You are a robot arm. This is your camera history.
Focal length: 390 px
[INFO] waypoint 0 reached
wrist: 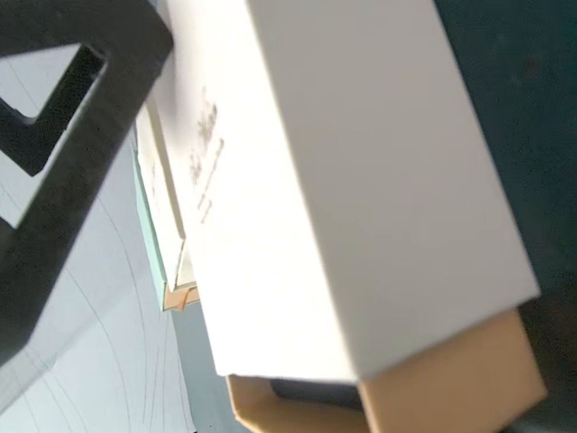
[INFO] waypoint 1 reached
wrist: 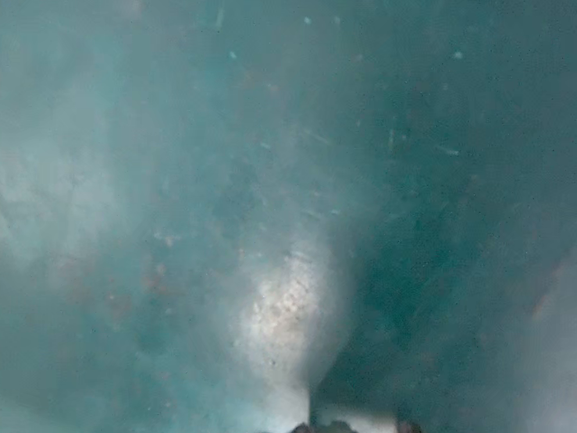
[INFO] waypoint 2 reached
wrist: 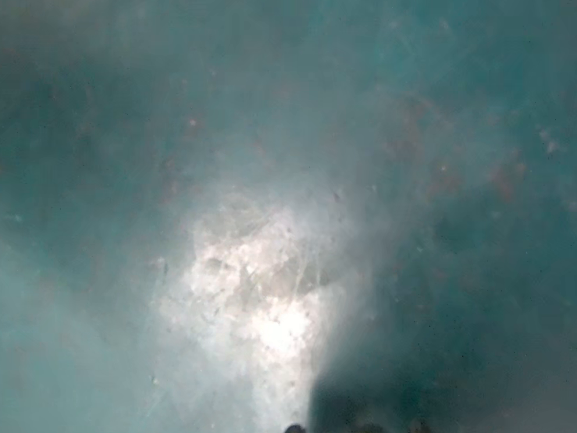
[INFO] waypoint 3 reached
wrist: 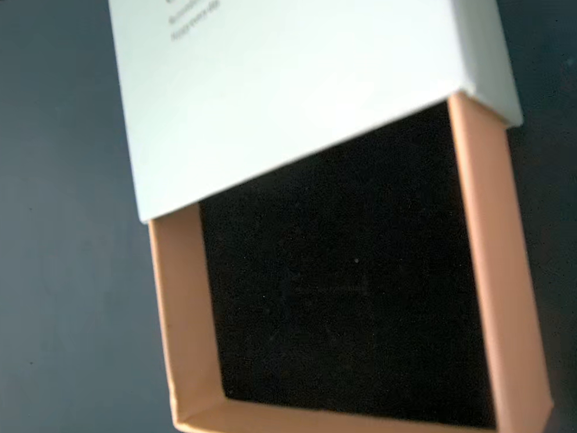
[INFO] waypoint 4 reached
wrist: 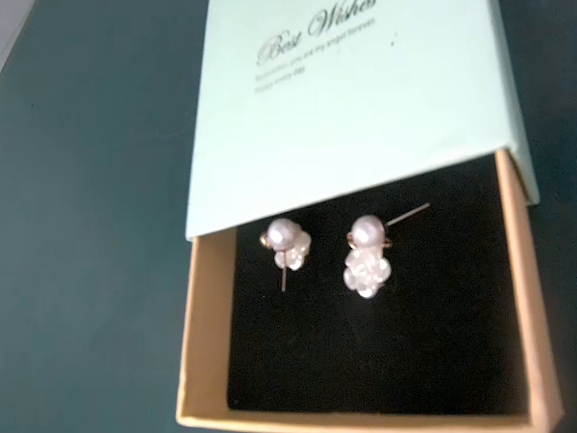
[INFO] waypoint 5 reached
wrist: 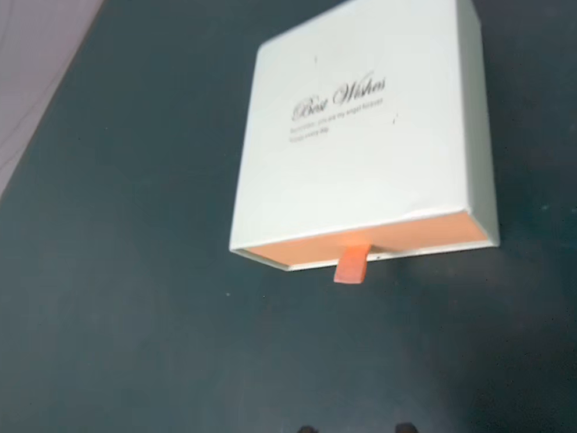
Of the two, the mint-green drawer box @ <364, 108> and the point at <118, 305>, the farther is the point at <118, 305>.
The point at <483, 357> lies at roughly 0.119 m from the camera.
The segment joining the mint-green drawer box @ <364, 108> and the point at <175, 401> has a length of 0.156 m.
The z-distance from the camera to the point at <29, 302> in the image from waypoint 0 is 0.092 m.
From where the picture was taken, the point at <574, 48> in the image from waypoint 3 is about 0.075 m away.
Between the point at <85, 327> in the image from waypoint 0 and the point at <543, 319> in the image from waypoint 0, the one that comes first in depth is the point at <543, 319> in the image from waypoint 0.
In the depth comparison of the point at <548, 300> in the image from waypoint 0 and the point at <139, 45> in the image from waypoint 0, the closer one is the point at <548, 300> in the image from waypoint 0.
